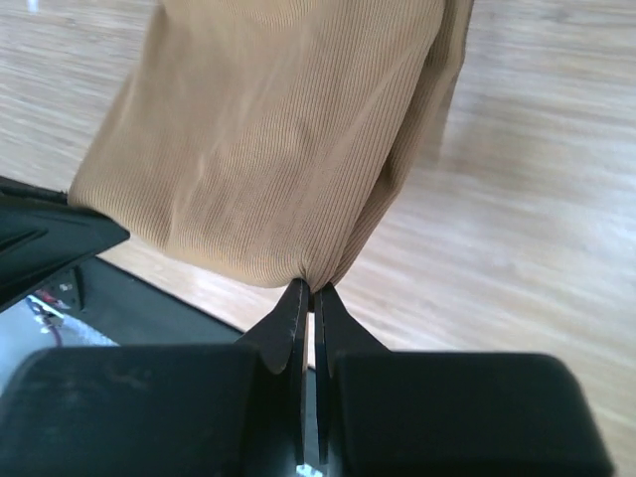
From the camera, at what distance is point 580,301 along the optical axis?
189 mm

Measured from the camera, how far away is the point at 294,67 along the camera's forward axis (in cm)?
18.6

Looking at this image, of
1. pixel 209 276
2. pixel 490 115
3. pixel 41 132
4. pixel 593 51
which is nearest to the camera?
pixel 593 51

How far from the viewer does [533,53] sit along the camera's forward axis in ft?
0.531

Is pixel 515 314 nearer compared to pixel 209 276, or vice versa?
pixel 515 314

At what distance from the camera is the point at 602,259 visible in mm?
178

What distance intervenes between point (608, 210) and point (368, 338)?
0.147 m

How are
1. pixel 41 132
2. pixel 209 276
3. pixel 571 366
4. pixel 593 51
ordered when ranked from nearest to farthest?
pixel 593 51 → pixel 571 366 → pixel 209 276 → pixel 41 132

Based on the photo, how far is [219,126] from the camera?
8.00 inches

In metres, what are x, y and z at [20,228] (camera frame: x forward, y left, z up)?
(0.172, 0.134, 0.005)

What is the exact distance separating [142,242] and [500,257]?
0.967ft

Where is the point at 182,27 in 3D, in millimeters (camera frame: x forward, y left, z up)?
(228, 81, 125)

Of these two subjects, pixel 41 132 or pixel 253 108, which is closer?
pixel 253 108

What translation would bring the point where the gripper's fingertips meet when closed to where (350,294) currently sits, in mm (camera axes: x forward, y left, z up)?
(108, -23, -19)

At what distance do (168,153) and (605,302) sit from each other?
0.746 feet

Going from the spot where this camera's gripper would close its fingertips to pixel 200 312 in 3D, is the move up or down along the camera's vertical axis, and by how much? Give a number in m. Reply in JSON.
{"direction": "down", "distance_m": 0.048}

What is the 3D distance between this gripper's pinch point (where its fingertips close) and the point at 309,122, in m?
0.077

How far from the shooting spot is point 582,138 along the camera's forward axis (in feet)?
0.539

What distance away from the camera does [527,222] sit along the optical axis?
0.187 metres

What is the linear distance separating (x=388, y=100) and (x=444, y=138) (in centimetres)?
5.2

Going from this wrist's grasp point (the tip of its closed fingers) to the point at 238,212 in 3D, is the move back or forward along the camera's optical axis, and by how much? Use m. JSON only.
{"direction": "forward", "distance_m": 0.024}

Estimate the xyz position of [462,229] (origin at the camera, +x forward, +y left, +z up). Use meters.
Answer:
(0.205, -0.075, 0.005)

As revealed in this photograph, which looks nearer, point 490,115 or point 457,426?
point 457,426

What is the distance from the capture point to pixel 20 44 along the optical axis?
329 millimetres

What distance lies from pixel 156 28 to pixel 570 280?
269 mm

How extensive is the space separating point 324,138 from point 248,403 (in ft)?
0.495

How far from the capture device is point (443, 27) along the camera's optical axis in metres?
0.169
